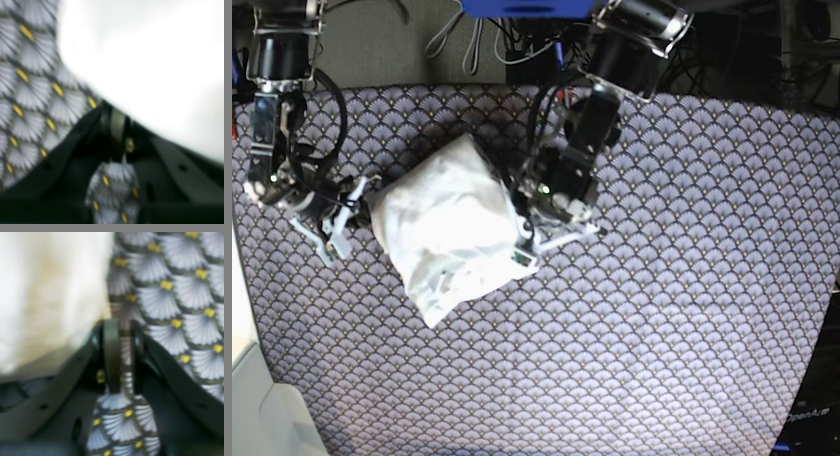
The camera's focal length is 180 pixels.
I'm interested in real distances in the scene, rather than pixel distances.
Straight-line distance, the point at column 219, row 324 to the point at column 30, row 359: 5.6in.
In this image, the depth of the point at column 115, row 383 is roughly 3.9in.
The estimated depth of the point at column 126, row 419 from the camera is 5.6in.
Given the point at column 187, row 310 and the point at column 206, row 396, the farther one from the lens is the point at column 187, row 310.
